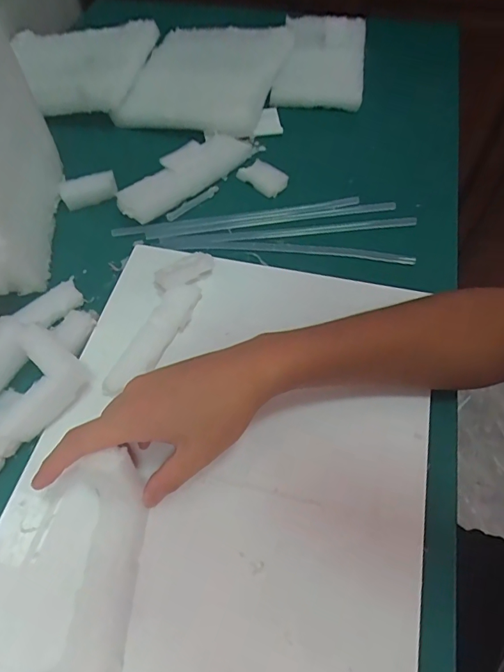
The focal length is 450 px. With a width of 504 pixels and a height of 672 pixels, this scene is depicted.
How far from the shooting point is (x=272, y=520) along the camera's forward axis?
326 mm

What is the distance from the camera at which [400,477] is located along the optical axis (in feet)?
1.116

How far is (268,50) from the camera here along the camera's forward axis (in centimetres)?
59.3

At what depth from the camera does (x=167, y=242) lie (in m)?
0.477

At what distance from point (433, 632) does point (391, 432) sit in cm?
13.2

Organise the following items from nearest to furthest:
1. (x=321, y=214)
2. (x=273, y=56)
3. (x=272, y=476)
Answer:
(x=272, y=476), (x=321, y=214), (x=273, y=56)

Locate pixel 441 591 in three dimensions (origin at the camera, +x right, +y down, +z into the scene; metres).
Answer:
(0.130, 0.175, 0.310)

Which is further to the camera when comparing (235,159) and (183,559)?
(235,159)

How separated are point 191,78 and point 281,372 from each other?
0.438m

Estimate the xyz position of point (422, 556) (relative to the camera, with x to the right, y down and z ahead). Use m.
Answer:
(0.118, 0.152, 0.313)

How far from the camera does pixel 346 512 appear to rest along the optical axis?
325 mm

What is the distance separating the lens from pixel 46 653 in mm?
285

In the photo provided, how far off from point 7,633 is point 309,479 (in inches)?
8.88

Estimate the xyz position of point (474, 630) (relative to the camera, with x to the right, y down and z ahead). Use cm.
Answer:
(21.6, 28.5, 43.9)

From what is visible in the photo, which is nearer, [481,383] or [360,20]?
[481,383]

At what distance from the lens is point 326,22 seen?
2.090 feet

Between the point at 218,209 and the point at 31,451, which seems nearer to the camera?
the point at 31,451

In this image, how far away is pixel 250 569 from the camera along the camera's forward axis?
0.308 meters

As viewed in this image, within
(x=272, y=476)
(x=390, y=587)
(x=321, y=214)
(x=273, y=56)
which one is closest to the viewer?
(x=390, y=587)

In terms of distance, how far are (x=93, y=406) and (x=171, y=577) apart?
0.493ft

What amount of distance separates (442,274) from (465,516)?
0.619 meters

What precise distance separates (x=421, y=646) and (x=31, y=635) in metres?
0.251

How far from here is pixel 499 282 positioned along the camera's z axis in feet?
3.855
